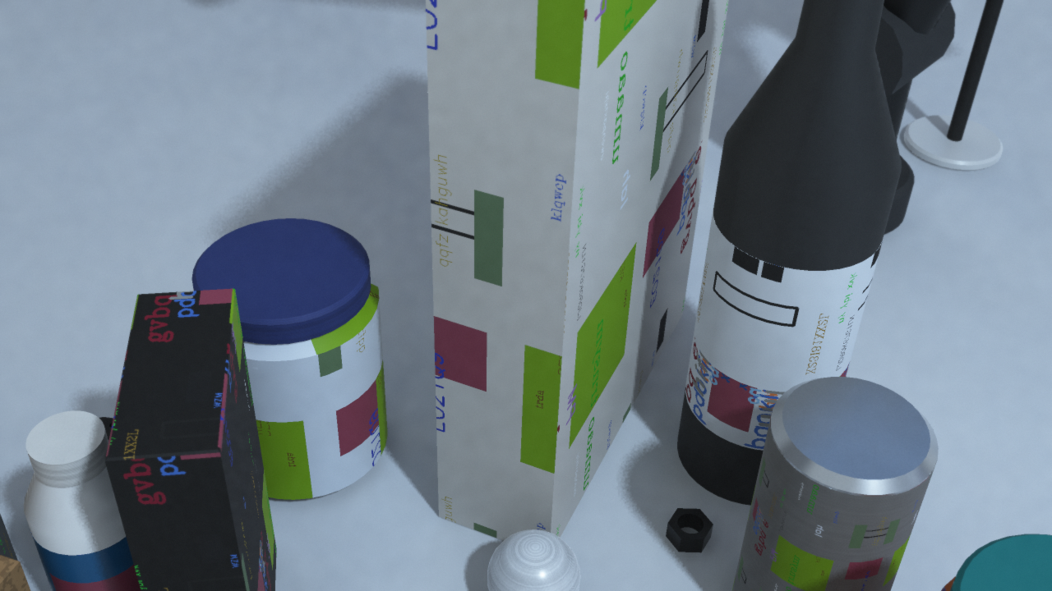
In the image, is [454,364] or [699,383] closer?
[454,364]

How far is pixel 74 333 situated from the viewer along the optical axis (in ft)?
2.238

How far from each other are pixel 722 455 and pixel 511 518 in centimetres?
11.0

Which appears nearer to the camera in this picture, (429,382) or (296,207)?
(429,382)

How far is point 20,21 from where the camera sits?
0.994m

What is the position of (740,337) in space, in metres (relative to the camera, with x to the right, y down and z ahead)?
(0.098, 0.019, 0.535)

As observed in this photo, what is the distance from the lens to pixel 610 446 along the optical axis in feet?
2.045

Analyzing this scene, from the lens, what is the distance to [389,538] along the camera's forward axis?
570 mm

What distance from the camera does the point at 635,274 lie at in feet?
1.854

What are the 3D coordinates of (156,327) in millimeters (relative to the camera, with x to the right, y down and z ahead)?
(-139, 12, 442)

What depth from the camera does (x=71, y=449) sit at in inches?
18.18

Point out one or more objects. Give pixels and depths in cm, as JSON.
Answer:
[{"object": "nut", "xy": [689, 521], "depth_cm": 57.9}, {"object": "bottle", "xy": [76, 506], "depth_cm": 46.7}]

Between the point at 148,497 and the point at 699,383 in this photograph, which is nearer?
the point at 148,497

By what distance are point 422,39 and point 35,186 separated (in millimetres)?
342

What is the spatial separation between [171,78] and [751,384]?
0.580 meters

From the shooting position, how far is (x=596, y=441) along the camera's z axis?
0.588 metres

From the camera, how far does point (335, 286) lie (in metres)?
0.534

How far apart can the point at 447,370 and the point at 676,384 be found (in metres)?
0.190
